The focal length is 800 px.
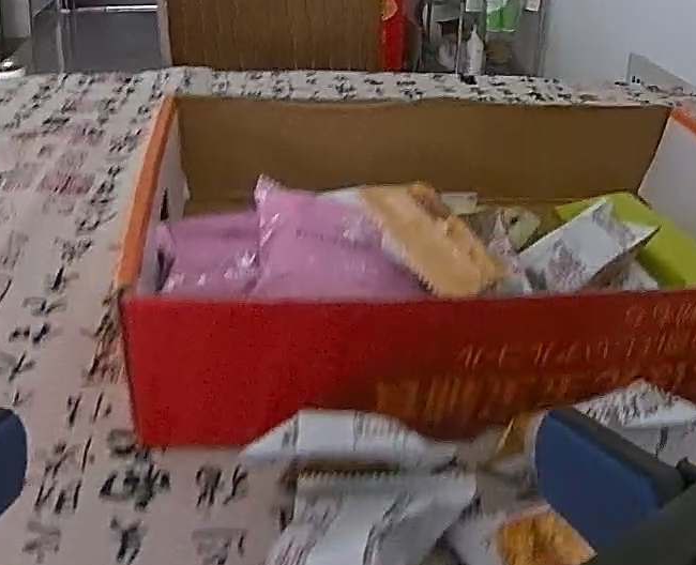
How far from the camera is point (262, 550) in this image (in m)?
0.26

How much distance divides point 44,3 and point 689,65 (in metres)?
3.68

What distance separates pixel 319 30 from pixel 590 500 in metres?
1.23

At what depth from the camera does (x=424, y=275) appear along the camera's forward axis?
0.931ft

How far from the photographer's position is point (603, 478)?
0.389ft

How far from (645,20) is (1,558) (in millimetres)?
1688

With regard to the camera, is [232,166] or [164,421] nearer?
[164,421]

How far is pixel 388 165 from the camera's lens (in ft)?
1.59

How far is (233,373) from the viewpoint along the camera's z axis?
275mm

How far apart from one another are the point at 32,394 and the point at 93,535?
85 millimetres

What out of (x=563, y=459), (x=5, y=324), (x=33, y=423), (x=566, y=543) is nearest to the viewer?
(x=563, y=459)

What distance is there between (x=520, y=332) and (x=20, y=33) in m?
3.97

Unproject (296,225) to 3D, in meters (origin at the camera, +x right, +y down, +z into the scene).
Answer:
(-0.021, -0.023, 0.318)

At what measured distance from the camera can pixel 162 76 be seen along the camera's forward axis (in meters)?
0.71

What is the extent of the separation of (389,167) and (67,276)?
0.666 ft

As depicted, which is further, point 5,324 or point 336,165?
point 336,165

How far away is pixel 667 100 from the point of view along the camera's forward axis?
77.2 centimetres

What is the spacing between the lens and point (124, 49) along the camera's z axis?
353.3cm

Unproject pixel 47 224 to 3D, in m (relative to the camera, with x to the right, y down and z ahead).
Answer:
(-0.176, -0.033, 0.447)

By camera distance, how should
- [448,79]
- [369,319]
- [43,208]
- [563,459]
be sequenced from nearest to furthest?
[563,459]
[369,319]
[43,208]
[448,79]

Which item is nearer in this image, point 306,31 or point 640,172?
point 640,172

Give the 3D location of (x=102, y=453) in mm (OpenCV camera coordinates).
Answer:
(-91, 65, 288)

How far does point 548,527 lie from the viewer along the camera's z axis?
0.23 m
